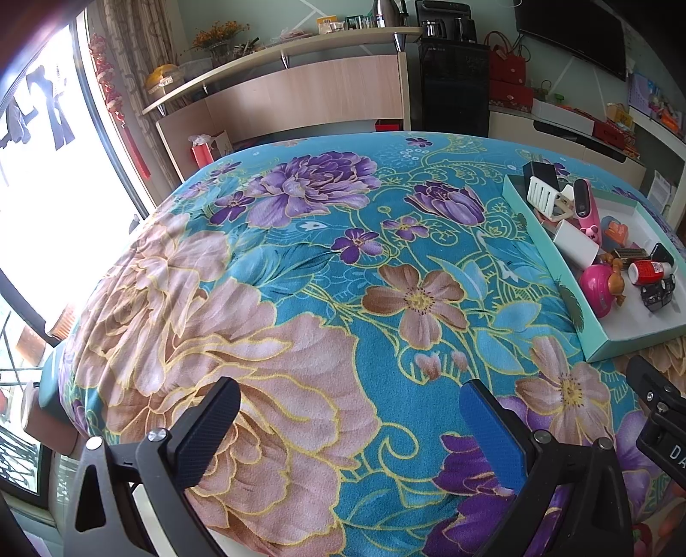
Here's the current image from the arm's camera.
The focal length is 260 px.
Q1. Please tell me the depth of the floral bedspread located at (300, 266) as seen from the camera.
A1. I'd estimate 223 millimetres.

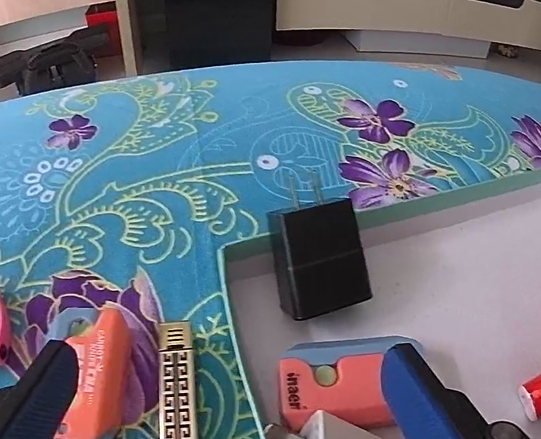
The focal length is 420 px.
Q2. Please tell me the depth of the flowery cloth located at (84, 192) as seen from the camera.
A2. I'd estimate 259 millimetres.

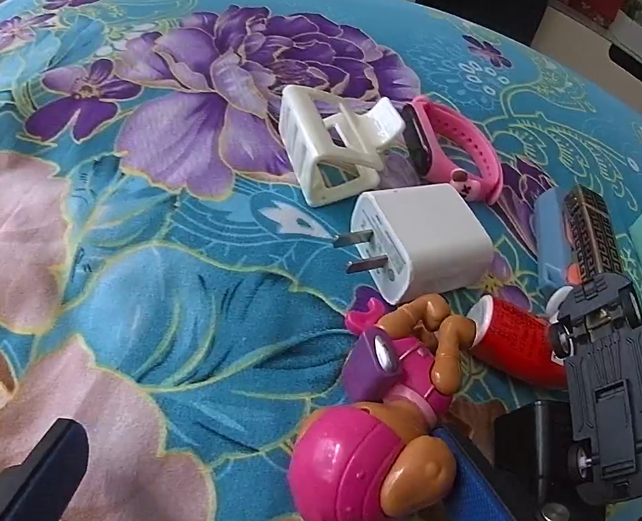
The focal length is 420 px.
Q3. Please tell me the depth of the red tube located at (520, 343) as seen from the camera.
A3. I'd estimate 139 millimetres.

